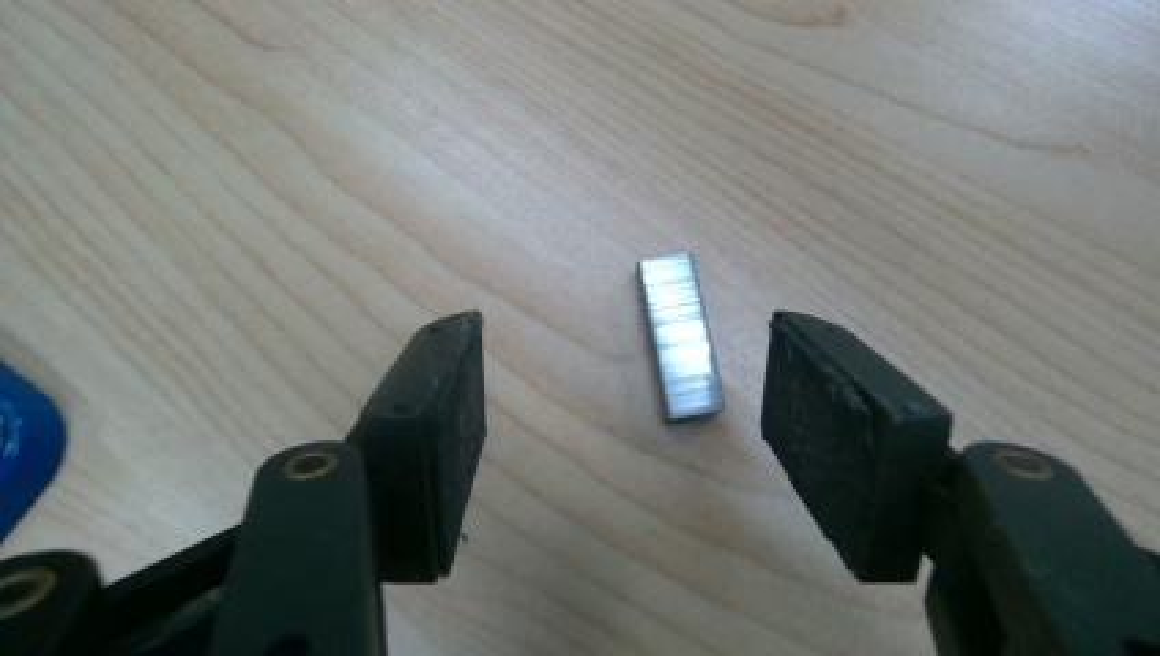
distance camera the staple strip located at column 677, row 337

The z-distance from the camera to the staple strip located at column 677, row 337 is 131 mm.

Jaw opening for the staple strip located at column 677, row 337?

From the image, the width of the staple strip located at column 677, row 337 is estimated at 13 mm.

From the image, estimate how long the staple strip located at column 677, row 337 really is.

The maximum extent of the staple strip located at column 677, row 337 is roughly 36 mm.

